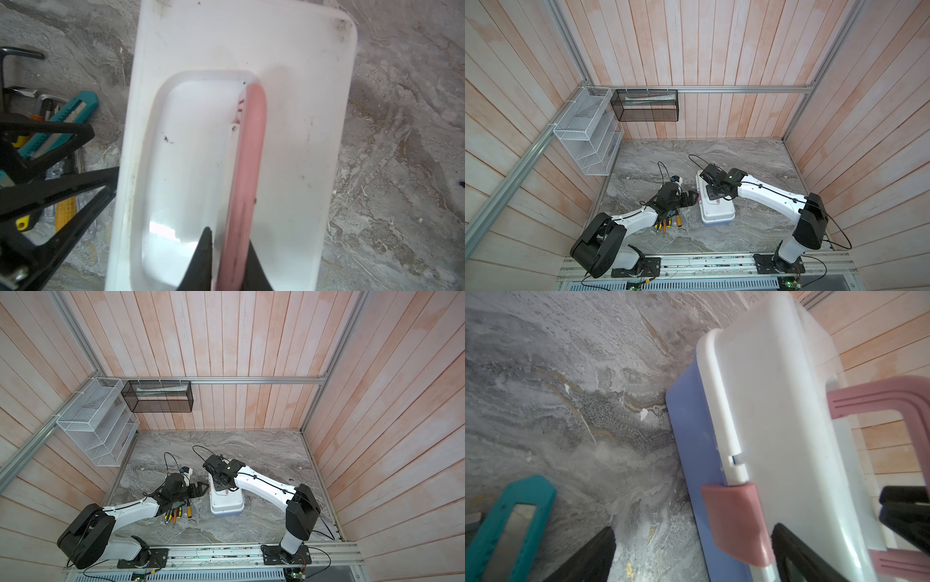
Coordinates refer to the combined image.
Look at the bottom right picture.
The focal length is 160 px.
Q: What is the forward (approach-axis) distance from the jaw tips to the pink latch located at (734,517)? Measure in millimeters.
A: 20 millimeters
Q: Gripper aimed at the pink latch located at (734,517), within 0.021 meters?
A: no
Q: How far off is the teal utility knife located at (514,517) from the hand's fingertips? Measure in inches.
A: 4.1 inches
